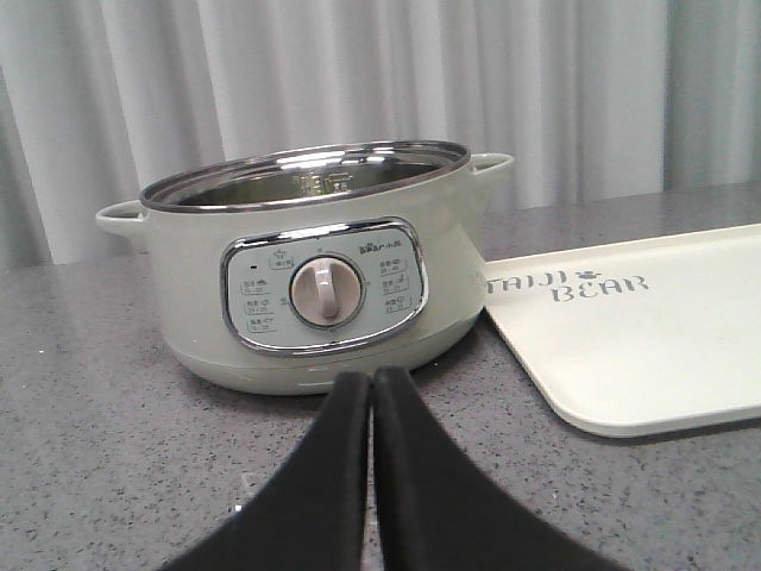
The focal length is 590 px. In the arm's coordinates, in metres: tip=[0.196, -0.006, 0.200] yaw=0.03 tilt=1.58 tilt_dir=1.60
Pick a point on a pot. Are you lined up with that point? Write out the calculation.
Pot: at (307, 264)
Spot straight below the gripper: below the picture
Gap right in the picture ≈ -0.033 m
Gap up in the picture ≈ 0.198 m
Picture right, in the arm's axes = (cos(yaw), sin(yaw)) = (cos(0.03), sin(0.03)) = (1.000, 0.030)
Picture up, in the arm's axes = (-sin(yaw), cos(yaw)) = (-0.030, 1.000)
Move = gap right · picture right + gap up · picture up = -0.033 · (1.000, 0.030) + 0.198 · (-0.030, 1.000) = (-0.039, 0.197) m
Goal = tip + move = (0.196, -0.006) + (-0.039, 0.197) = (0.157, 0.191) m
Length of the move = √((-0.039)² + 0.197²) = 0.201 m
Lined up (within 0.02 m)? 0.201 ≥ 0.02, so no
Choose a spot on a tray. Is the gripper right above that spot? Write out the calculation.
Tray: at (635, 336)
Spot straight below the gripper: below the picture
Gap right in the picture ≈ 0.168 m
Gap up in the picture ≈ 0.244 m
Picture right, in the arm's axes = (cos(yaw), sin(yaw)) = (cos(0.03), sin(0.03)) = (1.000, 0.030)
Picture up, in the arm's axes = (-sin(yaw), cos(yaw)) = (-0.030, 1.000)
Move = gap right · picture right + gap up · picture up = 0.168 · (1.000, 0.030) + 0.244 · (-0.030, 1.000) = (0.161, 0.249) m
Goal = tip + move = (0.196, -0.006) + (0.161, 0.249) = (0.357, 0.243) m
Length of the move = √(0.161² + 0.249²) = 0.297 m
Lined up (within 0.02 m)? 0.297 ≥ 0.02, so no
